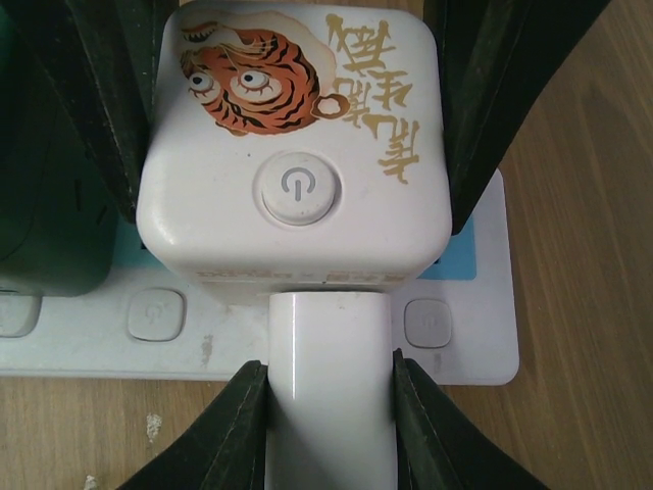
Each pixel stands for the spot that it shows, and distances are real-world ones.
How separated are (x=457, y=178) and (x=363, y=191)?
0.059 ft

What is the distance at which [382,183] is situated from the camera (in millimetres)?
68

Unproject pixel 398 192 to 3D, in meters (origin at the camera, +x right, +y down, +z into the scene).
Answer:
(0.012, -0.009, 0.068)

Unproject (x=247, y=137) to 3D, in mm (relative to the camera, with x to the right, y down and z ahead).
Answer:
(-14, -19, 68)

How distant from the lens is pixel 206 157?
0.07 m

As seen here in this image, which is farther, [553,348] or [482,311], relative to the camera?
[553,348]

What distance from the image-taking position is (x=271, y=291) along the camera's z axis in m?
0.09

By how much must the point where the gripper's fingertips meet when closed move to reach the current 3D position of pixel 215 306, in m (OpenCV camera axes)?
(-0.035, -0.015, 0.026)

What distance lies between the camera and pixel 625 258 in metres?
0.17

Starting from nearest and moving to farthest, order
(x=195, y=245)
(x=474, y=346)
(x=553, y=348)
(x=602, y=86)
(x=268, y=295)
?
(x=195, y=245) < (x=268, y=295) < (x=474, y=346) < (x=553, y=348) < (x=602, y=86)

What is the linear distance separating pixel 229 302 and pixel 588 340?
0.15m

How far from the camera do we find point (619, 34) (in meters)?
0.20

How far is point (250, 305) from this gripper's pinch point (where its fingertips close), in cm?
3.2

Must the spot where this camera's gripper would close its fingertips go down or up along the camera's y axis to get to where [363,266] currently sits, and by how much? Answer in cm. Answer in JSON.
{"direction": "up", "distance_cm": 3.0}

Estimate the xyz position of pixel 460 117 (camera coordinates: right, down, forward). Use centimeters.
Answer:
(2.3, -2.2, 6.8)

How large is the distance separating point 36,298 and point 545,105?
0.22 meters

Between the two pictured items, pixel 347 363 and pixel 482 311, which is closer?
pixel 347 363

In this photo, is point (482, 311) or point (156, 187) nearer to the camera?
point (156, 187)

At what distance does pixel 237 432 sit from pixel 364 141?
0.05 metres

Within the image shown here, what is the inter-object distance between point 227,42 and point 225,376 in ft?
0.29

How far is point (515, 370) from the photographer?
126mm

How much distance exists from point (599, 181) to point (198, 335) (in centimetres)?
18.3

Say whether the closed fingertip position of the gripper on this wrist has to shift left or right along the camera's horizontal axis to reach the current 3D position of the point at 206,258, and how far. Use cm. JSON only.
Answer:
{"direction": "left", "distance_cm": 2.0}

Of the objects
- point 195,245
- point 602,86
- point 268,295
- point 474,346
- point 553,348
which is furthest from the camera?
point 602,86

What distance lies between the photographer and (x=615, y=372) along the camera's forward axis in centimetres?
16.0

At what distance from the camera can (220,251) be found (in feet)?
0.21

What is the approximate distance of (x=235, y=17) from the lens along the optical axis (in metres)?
0.07
